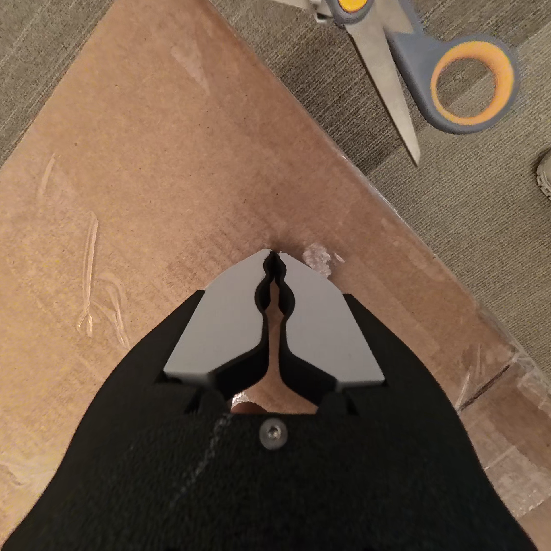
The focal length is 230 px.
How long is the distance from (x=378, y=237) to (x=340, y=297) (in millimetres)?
70

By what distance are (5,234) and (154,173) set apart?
0.376 feet

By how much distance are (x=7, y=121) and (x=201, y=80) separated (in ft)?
2.426

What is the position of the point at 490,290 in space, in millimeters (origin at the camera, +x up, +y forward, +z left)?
(-33, 513, -476)

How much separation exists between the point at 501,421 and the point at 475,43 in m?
0.230

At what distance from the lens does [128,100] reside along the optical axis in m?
0.138

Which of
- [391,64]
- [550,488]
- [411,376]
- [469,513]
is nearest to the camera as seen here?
[469,513]

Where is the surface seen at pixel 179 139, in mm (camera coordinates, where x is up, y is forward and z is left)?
(82, 139, 58)

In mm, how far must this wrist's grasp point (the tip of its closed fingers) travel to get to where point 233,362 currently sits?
85

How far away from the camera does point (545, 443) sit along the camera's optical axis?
15.5 centimetres

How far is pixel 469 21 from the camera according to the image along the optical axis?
0.436 meters

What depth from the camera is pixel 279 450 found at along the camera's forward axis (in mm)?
47

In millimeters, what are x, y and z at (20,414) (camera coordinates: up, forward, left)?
(-103, 172, 189)

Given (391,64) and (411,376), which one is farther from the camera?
(391,64)

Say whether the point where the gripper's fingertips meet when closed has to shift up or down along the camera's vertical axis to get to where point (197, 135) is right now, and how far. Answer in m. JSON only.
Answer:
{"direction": "up", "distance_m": 0.073}

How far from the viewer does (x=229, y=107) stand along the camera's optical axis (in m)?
0.136

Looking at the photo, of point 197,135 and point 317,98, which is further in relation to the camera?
point 317,98

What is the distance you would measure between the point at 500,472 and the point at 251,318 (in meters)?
0.215

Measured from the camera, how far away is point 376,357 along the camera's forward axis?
0.070 meters

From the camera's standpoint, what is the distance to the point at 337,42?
458 mm

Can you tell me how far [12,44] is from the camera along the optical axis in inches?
19.90

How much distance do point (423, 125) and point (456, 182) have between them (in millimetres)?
136

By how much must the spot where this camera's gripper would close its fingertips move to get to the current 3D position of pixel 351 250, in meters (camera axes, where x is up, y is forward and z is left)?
(0.004, 0.001, -0.048)

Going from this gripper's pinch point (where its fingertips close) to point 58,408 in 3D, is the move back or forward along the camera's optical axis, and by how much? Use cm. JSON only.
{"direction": "forward", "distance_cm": 2.5}

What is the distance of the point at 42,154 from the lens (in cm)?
14.8

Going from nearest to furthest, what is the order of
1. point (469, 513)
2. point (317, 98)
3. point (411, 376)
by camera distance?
point (469, 513), point (411, 376), point (317, 98)

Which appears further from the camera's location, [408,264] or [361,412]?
[408,264]
